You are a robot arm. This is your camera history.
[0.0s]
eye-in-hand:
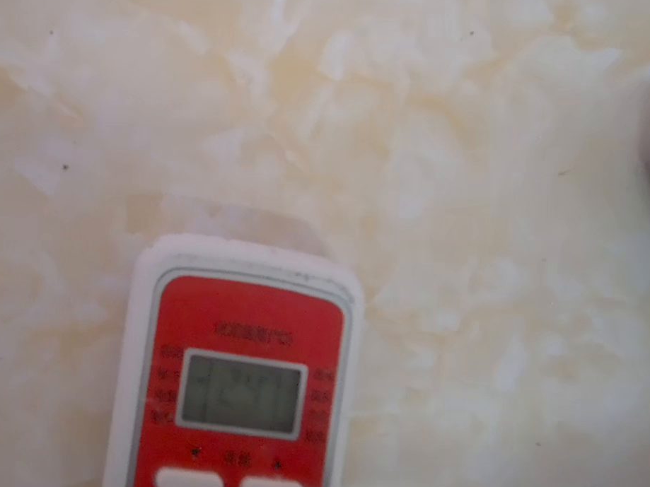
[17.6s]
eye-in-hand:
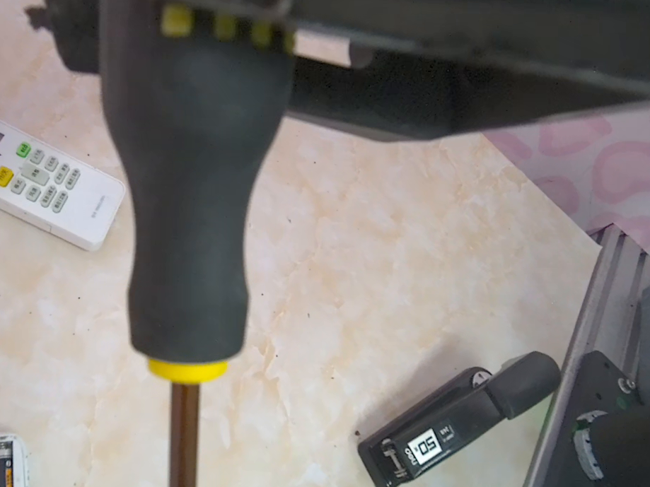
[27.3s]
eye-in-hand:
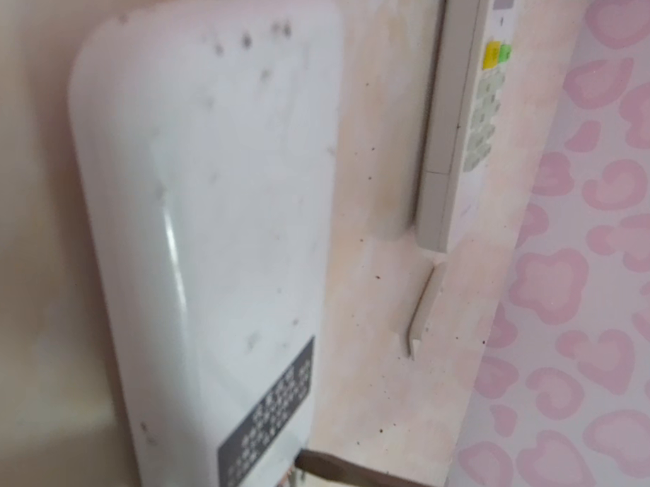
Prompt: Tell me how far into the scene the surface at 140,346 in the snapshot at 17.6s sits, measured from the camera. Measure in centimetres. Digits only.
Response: 7.3

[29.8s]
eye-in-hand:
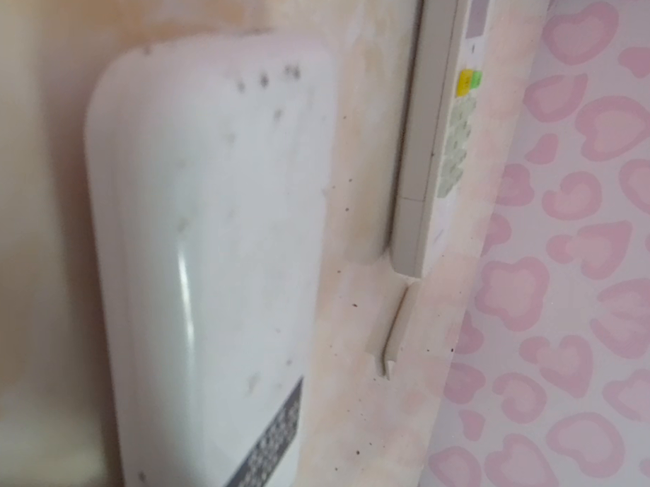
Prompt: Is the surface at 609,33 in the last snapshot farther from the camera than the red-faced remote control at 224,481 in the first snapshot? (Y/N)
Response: Y.

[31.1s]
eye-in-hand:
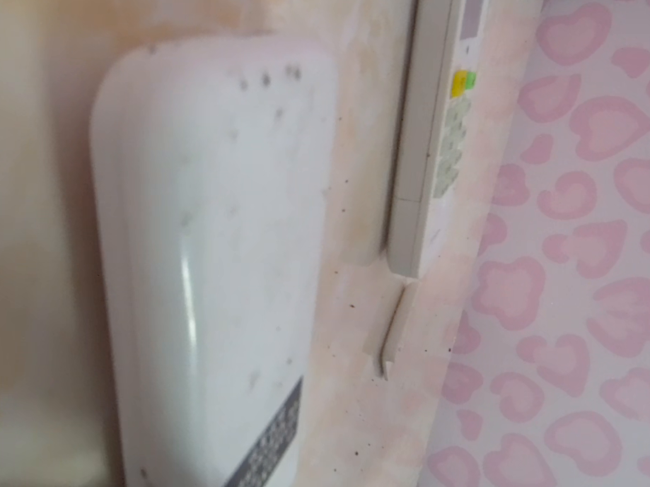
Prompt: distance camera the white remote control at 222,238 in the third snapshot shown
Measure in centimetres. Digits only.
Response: 6.9

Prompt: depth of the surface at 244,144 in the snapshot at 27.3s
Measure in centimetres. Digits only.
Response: 6.9

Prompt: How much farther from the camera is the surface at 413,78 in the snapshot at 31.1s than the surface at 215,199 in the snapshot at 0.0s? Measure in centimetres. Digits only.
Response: 8.5

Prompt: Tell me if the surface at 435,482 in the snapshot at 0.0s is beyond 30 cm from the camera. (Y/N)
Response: N.

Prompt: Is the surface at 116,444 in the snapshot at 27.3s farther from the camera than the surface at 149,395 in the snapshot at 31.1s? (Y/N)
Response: Y.

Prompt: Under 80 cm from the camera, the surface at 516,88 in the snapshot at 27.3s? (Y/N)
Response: Y.

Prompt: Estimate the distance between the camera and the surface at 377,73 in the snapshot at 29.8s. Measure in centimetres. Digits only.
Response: 17.1

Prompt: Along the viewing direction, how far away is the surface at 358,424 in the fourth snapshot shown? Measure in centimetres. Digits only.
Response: 26.2

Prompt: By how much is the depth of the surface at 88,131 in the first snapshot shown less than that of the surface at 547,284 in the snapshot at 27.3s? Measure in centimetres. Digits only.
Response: 62.0

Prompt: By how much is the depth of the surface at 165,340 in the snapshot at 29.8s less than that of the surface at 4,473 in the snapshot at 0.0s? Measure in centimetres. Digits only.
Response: 3.2

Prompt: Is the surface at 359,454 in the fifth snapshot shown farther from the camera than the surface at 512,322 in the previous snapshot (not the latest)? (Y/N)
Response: N.

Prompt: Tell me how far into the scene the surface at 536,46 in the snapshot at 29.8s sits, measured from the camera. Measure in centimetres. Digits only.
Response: 70.6

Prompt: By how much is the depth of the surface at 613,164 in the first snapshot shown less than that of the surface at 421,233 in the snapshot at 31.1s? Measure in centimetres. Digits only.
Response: 5.1

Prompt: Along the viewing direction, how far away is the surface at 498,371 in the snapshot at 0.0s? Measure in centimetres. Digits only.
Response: 14.9

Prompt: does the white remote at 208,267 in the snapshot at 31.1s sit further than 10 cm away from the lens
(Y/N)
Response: N.

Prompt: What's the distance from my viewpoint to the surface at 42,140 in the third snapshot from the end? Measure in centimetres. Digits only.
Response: 5.9

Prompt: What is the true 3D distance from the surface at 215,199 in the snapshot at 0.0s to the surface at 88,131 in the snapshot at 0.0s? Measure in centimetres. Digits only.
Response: 3.5

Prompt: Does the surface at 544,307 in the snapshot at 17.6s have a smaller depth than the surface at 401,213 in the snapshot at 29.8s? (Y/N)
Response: N.

